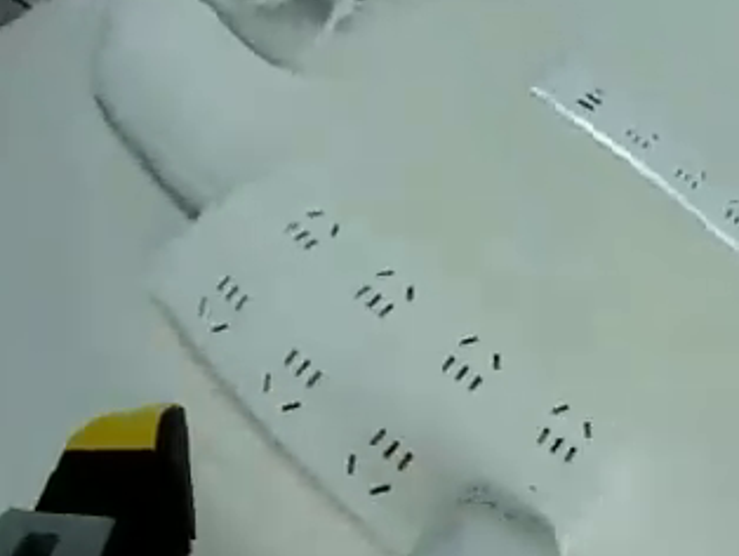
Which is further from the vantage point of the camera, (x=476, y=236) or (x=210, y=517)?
(x=476, y=236)

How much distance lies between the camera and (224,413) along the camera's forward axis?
220mm

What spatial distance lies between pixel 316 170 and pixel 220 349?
11.9 cm

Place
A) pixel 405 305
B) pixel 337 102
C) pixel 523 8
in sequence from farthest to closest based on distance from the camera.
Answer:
pixel 523 8, pixel 337 102, pixel 405 305

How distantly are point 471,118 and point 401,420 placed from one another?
19.8 centimetres

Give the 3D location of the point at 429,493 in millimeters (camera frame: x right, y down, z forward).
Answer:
(21, 91, 195)

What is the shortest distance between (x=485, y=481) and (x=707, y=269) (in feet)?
0.61

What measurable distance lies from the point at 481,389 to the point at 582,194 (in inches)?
5.53

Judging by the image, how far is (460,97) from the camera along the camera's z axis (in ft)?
1.04

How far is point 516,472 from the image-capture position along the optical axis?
20.2cm

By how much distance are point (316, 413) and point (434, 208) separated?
12.9 cm

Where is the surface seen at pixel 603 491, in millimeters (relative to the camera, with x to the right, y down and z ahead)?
(101, 104, 198)

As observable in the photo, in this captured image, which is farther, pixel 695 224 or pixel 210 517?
pixel 695 224

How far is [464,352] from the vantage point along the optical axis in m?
0.23

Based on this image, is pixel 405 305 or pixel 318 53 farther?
pixel 318 53

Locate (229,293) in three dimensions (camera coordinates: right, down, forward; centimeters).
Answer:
(-6.9, 0.9, 23.8)

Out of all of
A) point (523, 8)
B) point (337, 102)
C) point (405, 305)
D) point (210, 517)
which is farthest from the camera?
point (523, 8)

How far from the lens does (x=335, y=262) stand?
25.1 cm

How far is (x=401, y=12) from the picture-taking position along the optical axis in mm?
363

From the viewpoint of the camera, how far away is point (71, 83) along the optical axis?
33.3 cm

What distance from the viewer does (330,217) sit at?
0.27m

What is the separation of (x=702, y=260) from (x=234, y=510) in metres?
0.29

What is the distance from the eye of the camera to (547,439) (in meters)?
0.21
